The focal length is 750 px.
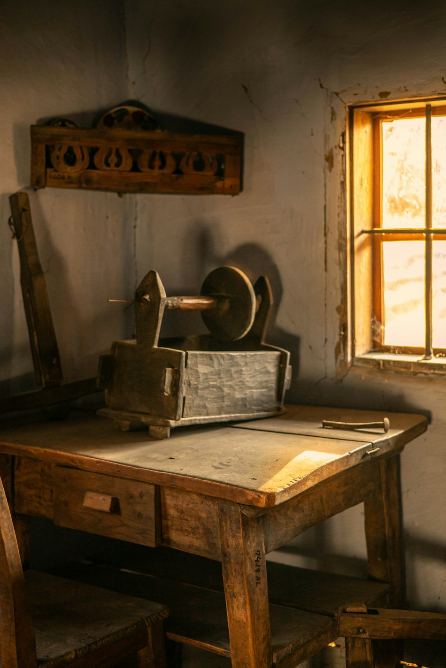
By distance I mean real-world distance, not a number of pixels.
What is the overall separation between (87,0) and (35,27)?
31 cm

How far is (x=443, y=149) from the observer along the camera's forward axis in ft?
8.28

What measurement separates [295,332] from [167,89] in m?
1.09

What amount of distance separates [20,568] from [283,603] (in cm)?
90

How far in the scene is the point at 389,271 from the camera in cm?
270

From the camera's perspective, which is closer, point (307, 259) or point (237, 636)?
point (237, 636)

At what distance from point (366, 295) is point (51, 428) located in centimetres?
120

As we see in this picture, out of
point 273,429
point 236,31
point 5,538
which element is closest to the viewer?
point 5,538

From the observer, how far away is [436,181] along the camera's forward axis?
2554 mm

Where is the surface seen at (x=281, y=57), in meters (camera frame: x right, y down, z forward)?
(0.21, -1.00, 2.70)

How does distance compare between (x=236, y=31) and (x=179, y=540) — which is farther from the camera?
(x=236, y=31)

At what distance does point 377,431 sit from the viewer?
7.37ft

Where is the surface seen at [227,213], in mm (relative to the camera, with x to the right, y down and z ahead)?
(17, -468, 2900)

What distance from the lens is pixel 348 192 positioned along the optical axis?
263 centimetres

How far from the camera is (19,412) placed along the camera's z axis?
2.61m

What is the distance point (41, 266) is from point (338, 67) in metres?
1.24

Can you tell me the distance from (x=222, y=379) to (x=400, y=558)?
0.92 meters

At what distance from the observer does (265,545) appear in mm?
1856

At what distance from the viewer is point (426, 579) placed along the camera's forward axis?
8.40 feet

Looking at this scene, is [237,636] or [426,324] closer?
[237,636]

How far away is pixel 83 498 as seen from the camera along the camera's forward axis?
82.8 inches

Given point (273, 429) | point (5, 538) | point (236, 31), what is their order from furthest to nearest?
point (236, 31) → point (273, 429) → point (5, 538)

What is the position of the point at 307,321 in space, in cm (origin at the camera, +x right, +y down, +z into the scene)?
(31, -5, 275)
